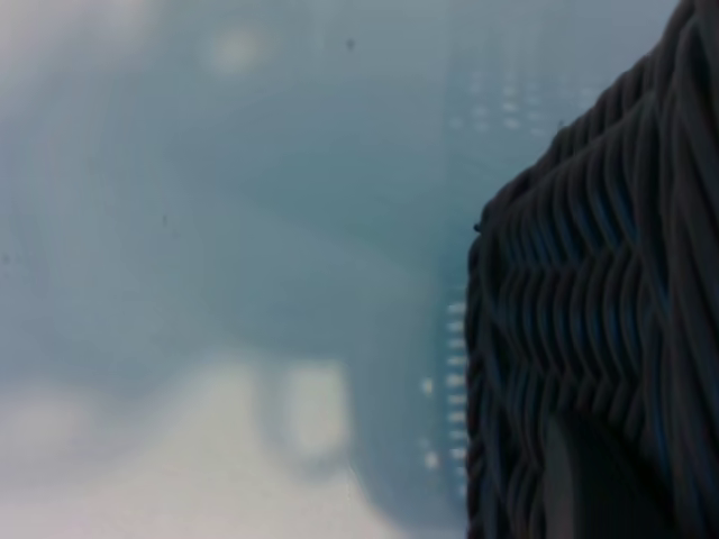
Q: What depth does the camera see pixel (x=545, y=39) at? Answer in a sentence.
A: The camera is 19.0 cm from pixel (x=545, y=39).
Q: Would you say pixel (x=2, y=240) sits under 6.3 cm away from the camera? Write 1 for yes and 0 for no.
A: 0
Q: Find the distance between pixel (x=548, y=36) and the camera. Tell me briefly.
A: Roughly 19.0 cm from the viewpoint.
Q: How far is pixel (x=397, y=40) from where the picture was taken? Tell me briefly.
A: Estimated at 17.9 cm.
